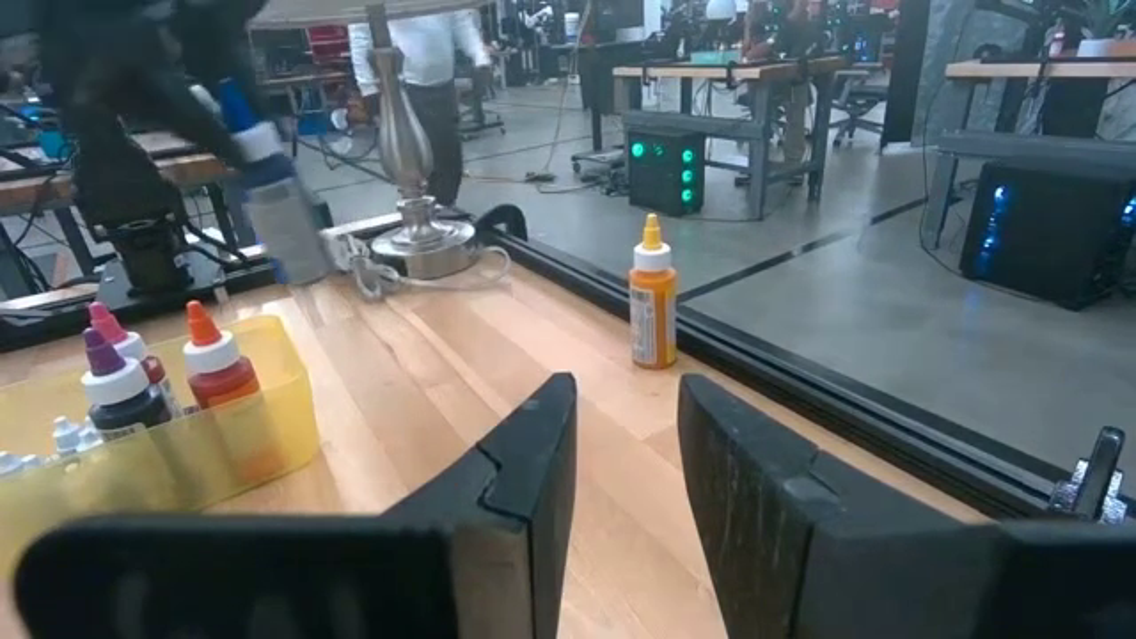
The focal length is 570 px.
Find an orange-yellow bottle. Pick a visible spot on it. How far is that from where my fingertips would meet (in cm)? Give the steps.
Where the fingertips would meet: pixel (619, 416), depth ≈ 10.9 cm
Orange-yellow bottle: pixel (652, 277), depth ≈ 42.7 cm
Ahead = object depth - fingertip depth = 42.7 - 10.9 = 31.8 cm
Right of the fingertips ≈ 5.5 cm
Down from the fingertips ≈ -4.9 cm
Distance = sqrt(ahead^2 + right^2 + down^2) = sqrt(31.8^2 + 5.5^2 + (-4.9)^2) = 32.6 cm
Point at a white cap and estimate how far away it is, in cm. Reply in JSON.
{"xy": [125, 384], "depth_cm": 31.3}
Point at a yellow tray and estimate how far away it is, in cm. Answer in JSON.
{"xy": [180, 467], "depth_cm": 32.7}
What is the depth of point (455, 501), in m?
0.063
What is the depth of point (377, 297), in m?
0.628
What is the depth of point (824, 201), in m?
4.183
